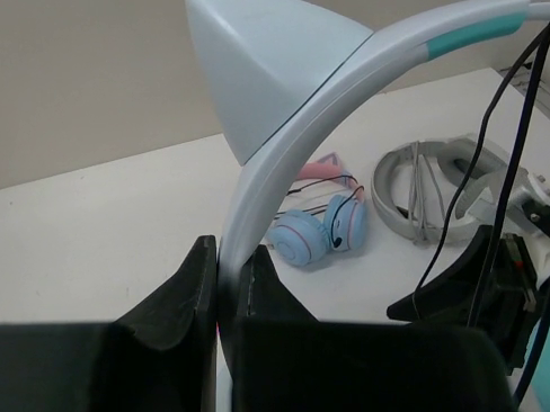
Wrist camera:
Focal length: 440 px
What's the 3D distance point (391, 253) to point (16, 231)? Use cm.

The distance is about 65.4 centimetres.

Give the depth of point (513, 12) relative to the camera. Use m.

It's roughly 0.099 metres from the lens.

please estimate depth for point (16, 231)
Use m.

It's roughly 0.779 metres from the lens.

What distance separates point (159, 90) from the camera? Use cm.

Around 78.9 centimetres.

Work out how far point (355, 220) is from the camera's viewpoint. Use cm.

Roughly 63.3 centimetres.

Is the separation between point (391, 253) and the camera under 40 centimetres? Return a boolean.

False

